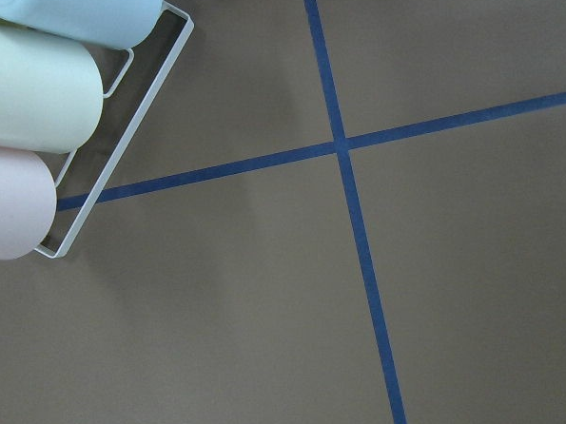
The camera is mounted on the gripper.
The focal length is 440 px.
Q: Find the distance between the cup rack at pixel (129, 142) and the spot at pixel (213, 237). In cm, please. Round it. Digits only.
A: 11
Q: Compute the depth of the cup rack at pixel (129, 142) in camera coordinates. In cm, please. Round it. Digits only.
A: 37
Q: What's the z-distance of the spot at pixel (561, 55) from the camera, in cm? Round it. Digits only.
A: 35
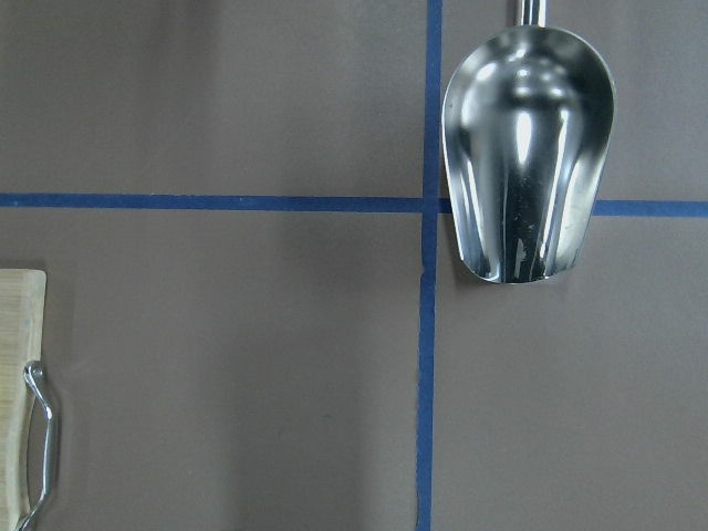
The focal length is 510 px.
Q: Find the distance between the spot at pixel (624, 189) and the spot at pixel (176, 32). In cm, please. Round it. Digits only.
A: 32
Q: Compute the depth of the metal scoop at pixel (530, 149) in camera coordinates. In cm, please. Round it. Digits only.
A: 30
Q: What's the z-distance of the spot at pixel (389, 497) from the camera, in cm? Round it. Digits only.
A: 32
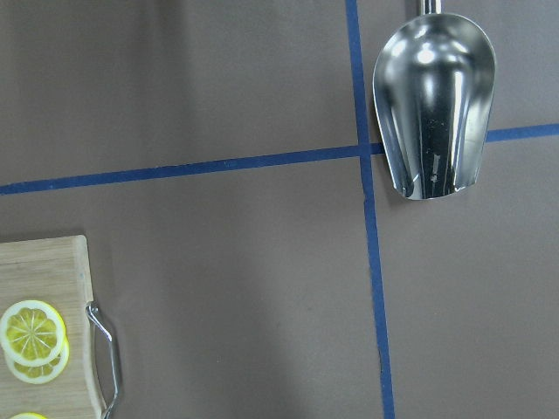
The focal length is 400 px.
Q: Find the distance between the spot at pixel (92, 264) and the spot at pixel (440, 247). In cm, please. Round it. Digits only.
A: 32
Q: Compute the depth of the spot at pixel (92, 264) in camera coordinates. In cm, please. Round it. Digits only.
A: 37
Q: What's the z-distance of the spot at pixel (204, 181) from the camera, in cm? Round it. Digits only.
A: 37
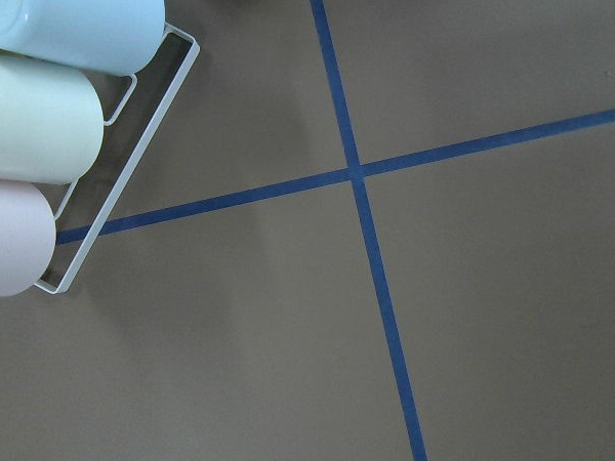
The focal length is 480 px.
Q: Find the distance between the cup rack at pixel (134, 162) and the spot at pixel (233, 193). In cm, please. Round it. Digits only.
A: 8
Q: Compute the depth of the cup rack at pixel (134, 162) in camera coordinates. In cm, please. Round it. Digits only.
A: 37
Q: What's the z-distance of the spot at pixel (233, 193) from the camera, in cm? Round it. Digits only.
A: 37
